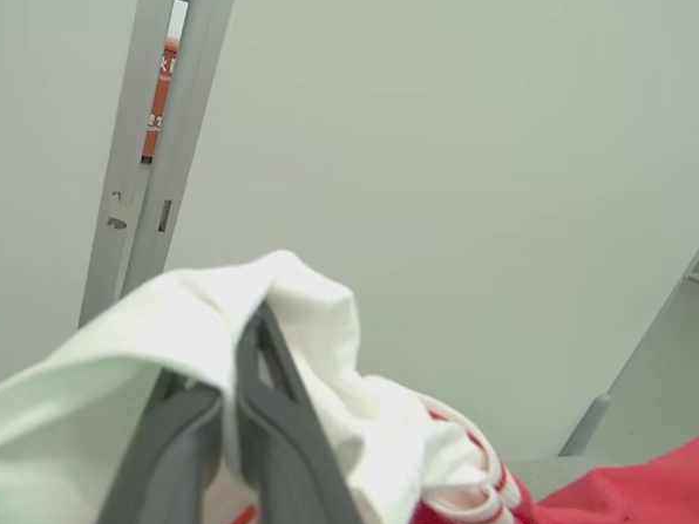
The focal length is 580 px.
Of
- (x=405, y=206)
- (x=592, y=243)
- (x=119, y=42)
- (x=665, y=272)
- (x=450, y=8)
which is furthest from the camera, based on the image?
(x=665, y=272)

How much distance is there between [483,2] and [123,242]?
1.521 feet

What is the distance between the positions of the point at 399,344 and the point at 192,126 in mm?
452

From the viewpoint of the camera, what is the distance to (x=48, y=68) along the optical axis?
450 mm

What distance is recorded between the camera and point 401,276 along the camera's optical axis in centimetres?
78.9

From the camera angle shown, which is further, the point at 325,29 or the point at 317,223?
the point at 317,223

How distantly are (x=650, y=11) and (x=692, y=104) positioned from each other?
0.200 m

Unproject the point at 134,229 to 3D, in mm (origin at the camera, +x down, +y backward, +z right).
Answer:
(-35, -555, -216)

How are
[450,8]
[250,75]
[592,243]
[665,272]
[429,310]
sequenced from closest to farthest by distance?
1. [250,75]
2. [450,8]
3. [429,310]
4. [592,243]
5. [665,272]

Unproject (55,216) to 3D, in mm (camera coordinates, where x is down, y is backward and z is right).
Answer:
(-46, -505, -278)

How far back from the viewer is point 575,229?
937 mm

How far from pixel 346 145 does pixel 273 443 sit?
0.597m

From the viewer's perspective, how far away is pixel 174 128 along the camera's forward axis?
0.535 meters

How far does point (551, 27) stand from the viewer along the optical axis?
73.8 centimetres

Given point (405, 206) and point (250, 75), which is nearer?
point (250, 75)

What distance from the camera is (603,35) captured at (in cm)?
79.0

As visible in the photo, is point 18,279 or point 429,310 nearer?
point 18,279

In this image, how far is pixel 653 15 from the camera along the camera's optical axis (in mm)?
820

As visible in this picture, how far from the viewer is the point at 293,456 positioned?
7.2cm

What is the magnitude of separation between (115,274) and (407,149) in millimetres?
365

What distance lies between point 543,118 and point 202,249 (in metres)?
0.469

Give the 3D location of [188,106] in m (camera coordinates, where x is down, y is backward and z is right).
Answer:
(-0.151, -0.534, -0.152)

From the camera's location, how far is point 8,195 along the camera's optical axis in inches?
18.58
